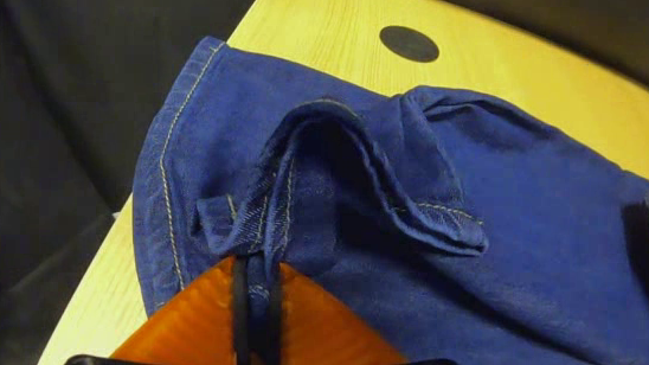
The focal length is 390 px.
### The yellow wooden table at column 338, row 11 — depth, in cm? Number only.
28.6

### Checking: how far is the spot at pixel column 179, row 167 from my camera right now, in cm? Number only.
15.5

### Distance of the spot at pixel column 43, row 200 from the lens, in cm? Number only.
48.7

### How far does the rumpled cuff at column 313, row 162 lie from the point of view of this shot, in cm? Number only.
14.7

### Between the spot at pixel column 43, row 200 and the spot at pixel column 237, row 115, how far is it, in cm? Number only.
51.0

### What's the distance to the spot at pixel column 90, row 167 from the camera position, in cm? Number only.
56.3

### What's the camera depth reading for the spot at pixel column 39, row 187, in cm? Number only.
47.2

